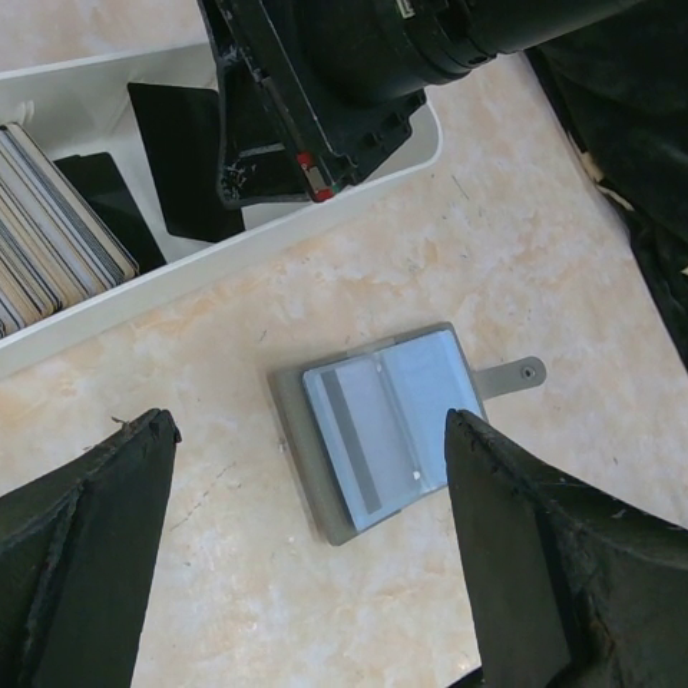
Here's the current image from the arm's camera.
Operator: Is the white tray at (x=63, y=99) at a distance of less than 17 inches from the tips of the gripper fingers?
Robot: yep
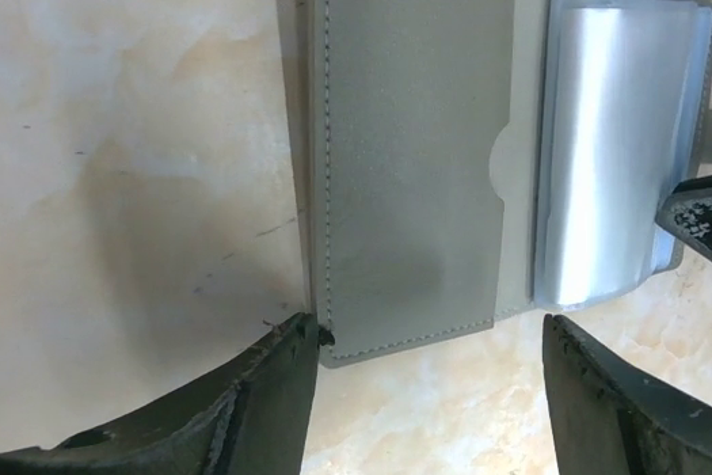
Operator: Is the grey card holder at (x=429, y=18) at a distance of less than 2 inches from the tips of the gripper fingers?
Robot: nope
